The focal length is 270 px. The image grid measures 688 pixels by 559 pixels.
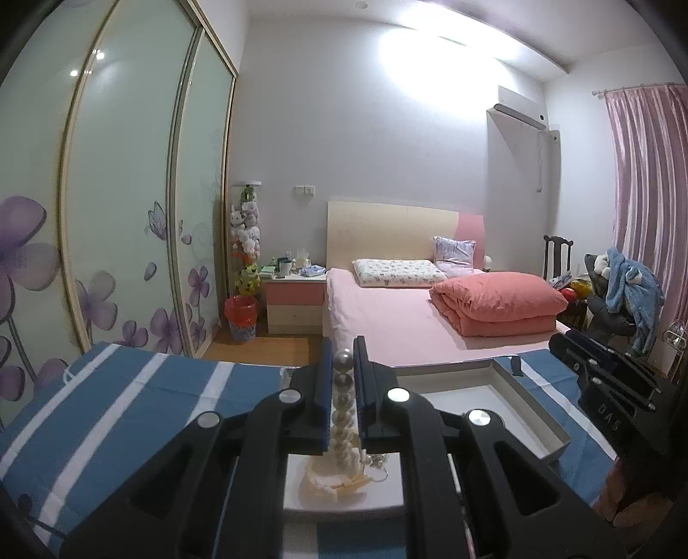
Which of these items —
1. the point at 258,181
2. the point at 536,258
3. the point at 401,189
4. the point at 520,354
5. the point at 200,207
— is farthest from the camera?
the point at 536,258

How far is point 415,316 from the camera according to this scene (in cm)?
137.0

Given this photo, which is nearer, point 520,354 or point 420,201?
point 520,354

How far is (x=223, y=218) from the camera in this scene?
1.971 m

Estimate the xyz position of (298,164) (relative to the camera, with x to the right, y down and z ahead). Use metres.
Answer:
(-0.373, -0.950, 2.011)

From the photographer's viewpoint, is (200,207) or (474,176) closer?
(200,207)

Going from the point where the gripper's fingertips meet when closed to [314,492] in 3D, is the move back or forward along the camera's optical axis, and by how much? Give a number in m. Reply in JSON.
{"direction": "forward", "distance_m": 0.054}

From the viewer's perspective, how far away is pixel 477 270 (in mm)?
2099

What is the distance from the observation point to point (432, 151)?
6.808 feet

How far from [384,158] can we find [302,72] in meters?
1.103

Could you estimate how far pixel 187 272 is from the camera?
1.422 m

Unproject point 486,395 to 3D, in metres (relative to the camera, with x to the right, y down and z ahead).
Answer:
(0.210, 0.170, 0.323)

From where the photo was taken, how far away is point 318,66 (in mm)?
1780

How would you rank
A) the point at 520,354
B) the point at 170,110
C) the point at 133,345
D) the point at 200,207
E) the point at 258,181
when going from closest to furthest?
the point at 520,354 → the point at 133,345 → the point at 170,110 → the point at 200,207 → the point at 258,181

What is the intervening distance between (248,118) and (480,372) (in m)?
2.374

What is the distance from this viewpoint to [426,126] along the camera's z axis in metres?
2.012

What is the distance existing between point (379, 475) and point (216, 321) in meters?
2.021

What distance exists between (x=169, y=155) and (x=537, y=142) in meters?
3.464

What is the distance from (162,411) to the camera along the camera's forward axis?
0.827ft

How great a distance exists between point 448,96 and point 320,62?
1.241m

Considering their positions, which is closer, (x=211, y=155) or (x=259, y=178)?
(x=211, y=155)

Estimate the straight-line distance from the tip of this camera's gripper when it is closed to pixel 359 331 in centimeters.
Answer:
108.3

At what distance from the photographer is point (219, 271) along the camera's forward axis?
2.016 meters

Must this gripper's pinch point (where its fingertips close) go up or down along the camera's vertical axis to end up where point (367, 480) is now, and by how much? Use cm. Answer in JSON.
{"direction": "down", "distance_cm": 14.5}

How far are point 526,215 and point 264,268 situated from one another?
2695 mm

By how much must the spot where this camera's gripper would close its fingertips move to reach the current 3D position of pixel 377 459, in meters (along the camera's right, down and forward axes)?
(0.036, 0.151, 0.097)

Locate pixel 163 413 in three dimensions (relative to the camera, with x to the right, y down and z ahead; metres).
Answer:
(-0.232, 0.171, 0.249)
